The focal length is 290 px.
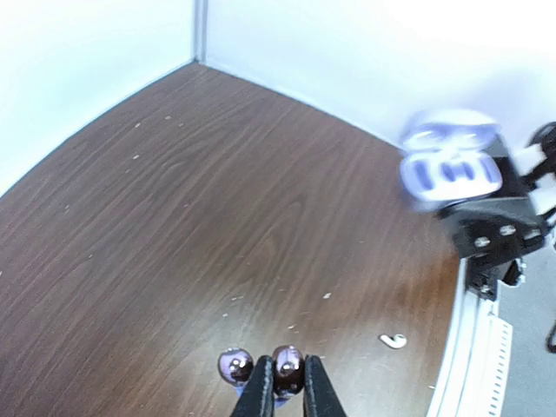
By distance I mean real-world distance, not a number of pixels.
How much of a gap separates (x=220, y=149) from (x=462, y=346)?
18.78 inches

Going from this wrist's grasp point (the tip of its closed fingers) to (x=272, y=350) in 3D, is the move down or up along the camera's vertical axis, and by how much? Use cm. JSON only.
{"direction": "down", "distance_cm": 9.3}

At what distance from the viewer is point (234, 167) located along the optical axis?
44.8 cm

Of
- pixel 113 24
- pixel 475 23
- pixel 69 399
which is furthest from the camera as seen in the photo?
pixel 113 24

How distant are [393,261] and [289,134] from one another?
0.29 metres

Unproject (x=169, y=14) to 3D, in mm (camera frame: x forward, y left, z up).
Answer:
(515, 260, 456)

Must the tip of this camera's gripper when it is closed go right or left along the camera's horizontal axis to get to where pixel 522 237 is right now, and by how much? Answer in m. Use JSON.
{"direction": "right", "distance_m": 0.163}

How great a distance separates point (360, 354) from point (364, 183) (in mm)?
276

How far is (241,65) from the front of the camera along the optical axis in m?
0.67

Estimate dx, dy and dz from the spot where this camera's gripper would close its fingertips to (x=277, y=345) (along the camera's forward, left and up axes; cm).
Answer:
(21.0, 1.0, -8.8)

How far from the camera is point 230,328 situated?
1.003ft

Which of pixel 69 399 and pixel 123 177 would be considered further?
pixel 123 177

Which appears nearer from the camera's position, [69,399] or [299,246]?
[69,399]

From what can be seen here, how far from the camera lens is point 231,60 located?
66.5 cm

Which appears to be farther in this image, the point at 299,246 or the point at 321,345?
the point at 299,246

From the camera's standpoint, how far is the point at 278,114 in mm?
552

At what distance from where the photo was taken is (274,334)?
1.018ft

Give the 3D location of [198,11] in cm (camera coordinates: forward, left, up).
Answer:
(57.4, 21.3, 50.2)

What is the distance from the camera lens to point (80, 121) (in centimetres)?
45.5

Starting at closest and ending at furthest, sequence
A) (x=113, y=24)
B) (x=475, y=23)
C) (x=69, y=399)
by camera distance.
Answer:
(x=69, y=399) → (x=475, y=23) → (x=113, y=24)

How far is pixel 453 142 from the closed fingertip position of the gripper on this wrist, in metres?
0.13

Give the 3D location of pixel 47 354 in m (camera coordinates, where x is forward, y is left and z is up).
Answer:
(0.235, 0.275, -0.158)

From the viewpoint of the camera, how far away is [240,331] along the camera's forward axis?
12.05 inches

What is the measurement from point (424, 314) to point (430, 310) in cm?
1.3

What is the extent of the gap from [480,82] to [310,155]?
1.216ft

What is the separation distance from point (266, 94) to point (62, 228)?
18.50 inches

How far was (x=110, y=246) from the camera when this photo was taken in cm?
33.3
